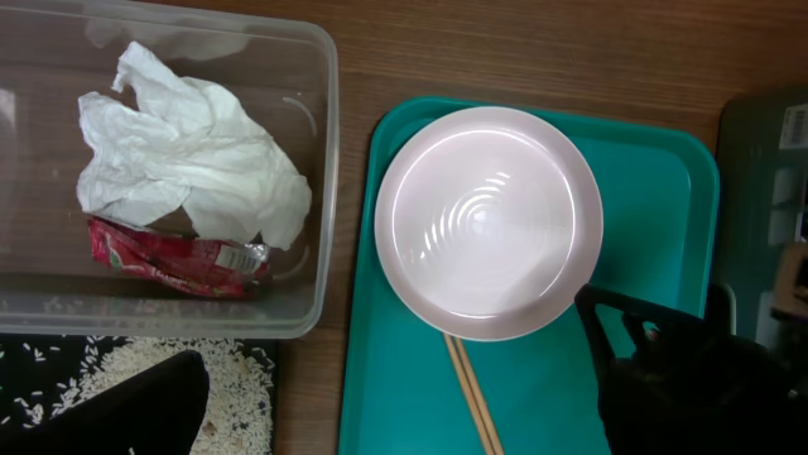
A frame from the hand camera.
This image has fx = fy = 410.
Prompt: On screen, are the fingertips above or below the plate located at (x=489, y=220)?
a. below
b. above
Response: a.

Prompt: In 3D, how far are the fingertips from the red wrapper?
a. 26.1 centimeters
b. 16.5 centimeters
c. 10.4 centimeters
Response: a.

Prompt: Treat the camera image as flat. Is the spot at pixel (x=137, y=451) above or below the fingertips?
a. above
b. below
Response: b.

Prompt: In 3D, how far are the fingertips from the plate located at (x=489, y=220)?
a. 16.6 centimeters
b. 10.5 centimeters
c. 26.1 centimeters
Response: c.

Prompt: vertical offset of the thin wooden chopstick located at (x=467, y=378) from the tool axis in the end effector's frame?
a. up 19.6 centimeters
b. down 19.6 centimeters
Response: b.

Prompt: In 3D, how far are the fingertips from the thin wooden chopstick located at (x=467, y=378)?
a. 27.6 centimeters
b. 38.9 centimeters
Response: a.

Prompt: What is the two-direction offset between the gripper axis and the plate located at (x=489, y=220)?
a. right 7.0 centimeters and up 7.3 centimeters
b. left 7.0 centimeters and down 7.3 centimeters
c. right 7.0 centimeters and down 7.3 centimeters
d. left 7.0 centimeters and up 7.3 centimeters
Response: c.

